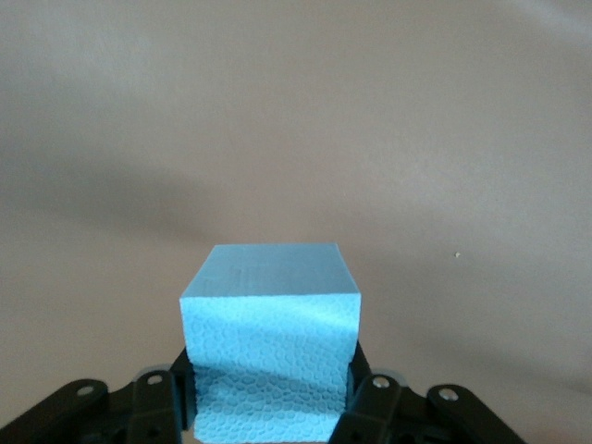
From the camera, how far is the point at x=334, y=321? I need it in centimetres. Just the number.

11.8

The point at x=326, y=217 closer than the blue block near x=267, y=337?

no

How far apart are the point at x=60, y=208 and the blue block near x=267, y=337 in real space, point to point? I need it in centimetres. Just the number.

33.1

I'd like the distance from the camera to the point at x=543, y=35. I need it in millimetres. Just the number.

355

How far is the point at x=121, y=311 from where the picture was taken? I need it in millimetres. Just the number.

379

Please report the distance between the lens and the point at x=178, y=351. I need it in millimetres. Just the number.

393

